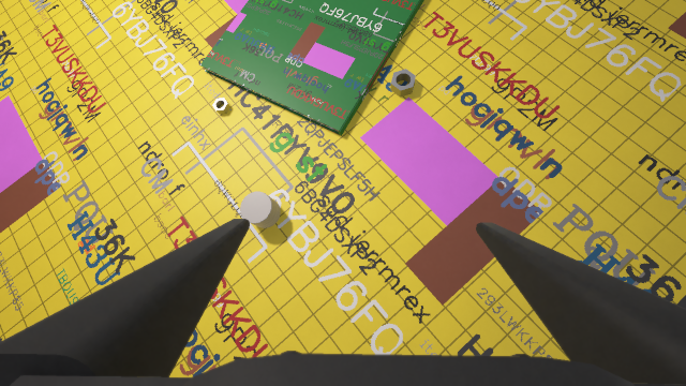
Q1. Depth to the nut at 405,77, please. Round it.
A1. approx. 11in

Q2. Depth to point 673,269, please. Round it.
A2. approx. 9in

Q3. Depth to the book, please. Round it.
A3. approx. 12in

